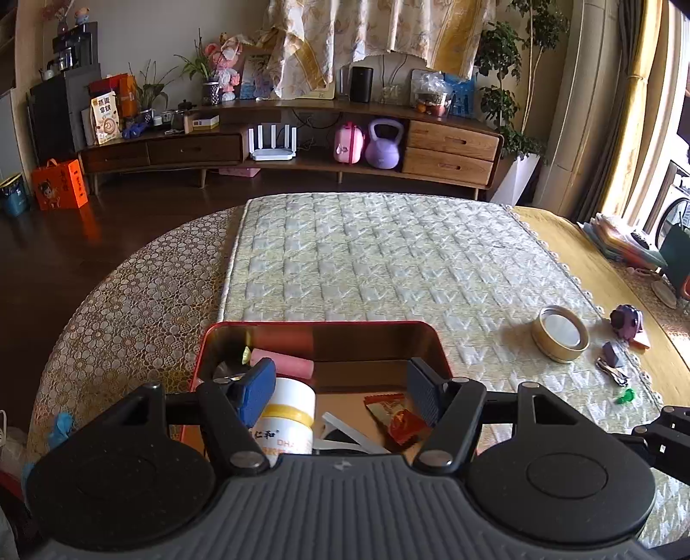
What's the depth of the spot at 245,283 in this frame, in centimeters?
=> The camera is 37 cm from the spot at 245,283.
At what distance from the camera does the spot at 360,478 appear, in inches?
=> 2 in, roughly.
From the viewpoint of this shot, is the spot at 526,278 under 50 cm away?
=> yes
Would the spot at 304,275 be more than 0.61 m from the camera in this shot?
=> no
